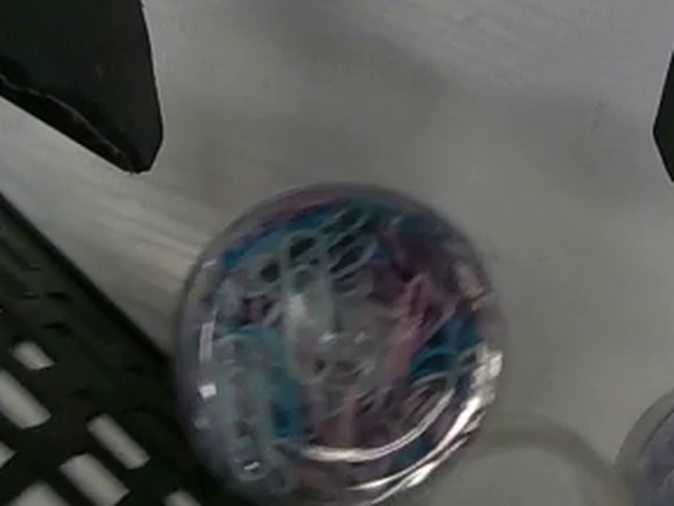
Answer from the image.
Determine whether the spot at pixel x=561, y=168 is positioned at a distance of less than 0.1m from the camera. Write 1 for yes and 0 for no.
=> 0
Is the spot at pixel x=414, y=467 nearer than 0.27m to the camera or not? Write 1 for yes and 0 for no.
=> 1
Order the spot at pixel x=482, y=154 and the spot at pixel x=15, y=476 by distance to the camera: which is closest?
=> the spot at pixel x=15, y=476
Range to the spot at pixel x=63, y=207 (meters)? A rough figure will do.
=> 0.21m, roughly.
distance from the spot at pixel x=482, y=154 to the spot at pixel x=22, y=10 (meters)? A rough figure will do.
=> It comes to 0.13m.
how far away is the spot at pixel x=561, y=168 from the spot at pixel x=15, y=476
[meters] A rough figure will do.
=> Estimated: 0.14m.
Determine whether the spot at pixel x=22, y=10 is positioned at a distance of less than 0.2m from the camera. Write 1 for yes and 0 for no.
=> 1
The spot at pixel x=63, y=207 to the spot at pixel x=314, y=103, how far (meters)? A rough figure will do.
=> Estimated: 0.06m.
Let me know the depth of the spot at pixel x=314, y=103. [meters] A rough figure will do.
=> Somewhere near 0.21m.
